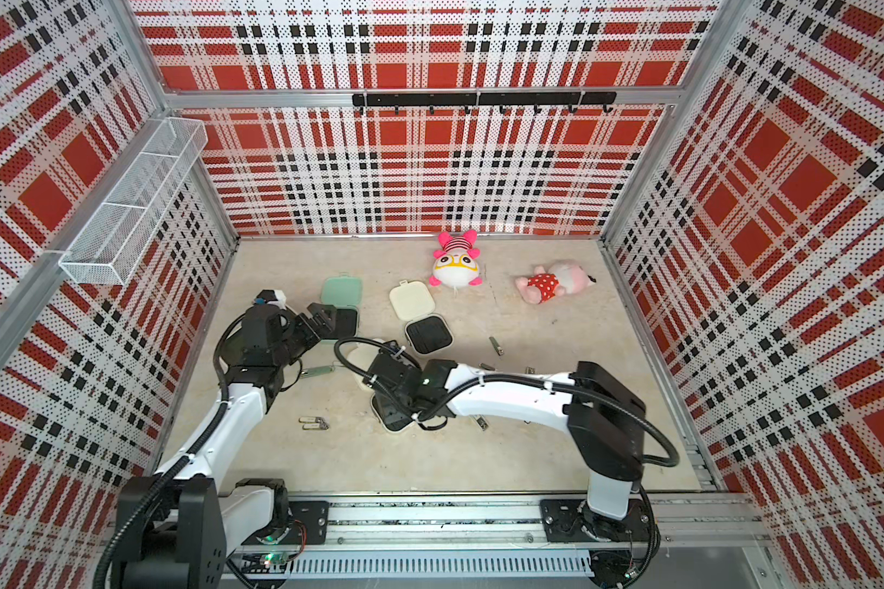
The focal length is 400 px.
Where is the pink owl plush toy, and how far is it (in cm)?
(456, 264), 106.5 cm
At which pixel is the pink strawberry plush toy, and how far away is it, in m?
(542, 287), 1.036 m
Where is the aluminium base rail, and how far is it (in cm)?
(340, 542), 73.4 cm
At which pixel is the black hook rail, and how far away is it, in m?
(431, 101), 0.900 m
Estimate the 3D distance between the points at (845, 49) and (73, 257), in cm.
123.8
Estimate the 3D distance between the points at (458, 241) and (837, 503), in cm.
86.2
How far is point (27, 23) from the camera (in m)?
0.604
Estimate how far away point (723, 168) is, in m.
0.826
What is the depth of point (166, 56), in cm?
85.9
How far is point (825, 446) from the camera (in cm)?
63.6
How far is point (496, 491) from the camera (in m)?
0.798
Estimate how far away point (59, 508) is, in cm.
65.1
